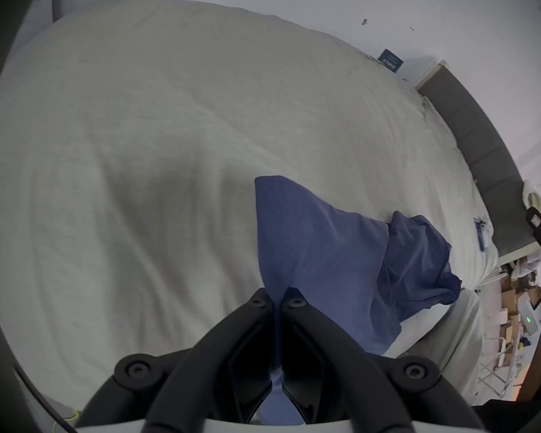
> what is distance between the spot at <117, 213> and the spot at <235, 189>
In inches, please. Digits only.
5.2
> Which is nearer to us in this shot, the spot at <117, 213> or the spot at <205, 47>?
spot at <117, 213>
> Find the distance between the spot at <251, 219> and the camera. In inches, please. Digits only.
8.5
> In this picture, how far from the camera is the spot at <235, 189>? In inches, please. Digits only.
8.7
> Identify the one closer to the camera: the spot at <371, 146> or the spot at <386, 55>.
spot at <371, 146>
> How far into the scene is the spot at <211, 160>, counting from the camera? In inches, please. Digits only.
8.7
